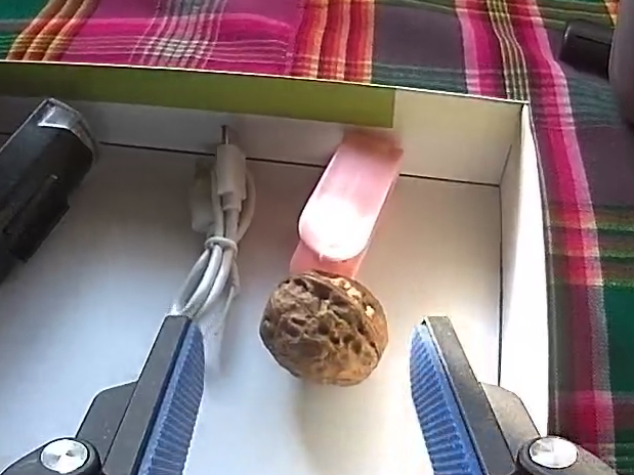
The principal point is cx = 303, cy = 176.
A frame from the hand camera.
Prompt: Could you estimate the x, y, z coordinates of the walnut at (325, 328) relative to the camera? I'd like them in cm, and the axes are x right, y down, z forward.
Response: (0.6, 3.4, 13.9)

